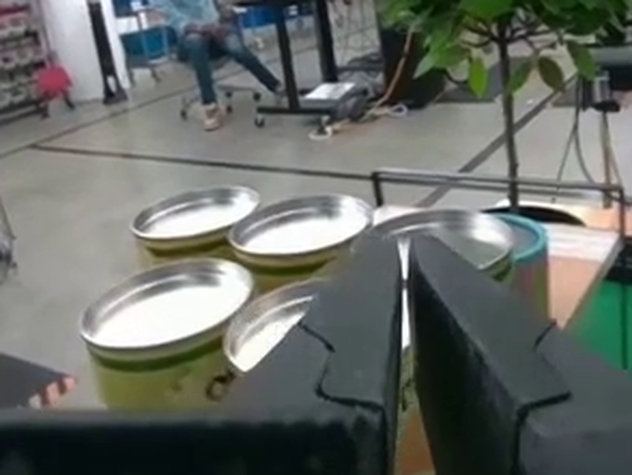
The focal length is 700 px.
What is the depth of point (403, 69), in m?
4.232
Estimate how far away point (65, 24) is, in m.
5.441
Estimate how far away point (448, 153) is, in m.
3.528
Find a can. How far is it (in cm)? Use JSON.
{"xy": [153, 327], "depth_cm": 25.3}
